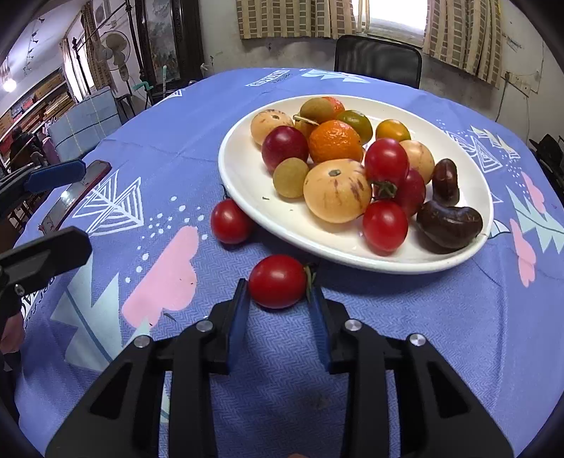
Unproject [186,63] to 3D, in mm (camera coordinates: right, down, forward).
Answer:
(-646, -1131, 1052)

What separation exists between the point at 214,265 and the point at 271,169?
8.9 cm

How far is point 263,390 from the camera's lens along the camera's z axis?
0.091 meters

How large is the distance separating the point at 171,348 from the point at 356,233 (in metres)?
0.125

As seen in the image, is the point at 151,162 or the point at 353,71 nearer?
the point at 151,162

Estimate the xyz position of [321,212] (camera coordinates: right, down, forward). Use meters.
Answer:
(0.024, -0.010, 0.132)

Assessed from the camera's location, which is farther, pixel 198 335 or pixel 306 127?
pixel 306 127

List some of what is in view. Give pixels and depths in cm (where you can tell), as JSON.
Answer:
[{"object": "dark phone", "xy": [77, 190]}, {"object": "white plate", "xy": [229, 169], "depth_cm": 15.4}]

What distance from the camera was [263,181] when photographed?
0.578 feet

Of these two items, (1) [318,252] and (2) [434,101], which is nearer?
(1) [318,252]

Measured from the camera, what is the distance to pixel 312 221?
0.489 feet

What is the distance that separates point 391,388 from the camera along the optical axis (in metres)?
0.085

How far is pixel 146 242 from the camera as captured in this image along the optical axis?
15.7cm

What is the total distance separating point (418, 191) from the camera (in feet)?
0.404

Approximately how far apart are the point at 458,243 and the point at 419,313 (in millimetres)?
50

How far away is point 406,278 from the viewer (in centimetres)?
12.4

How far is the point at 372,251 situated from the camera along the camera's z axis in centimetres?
12.7
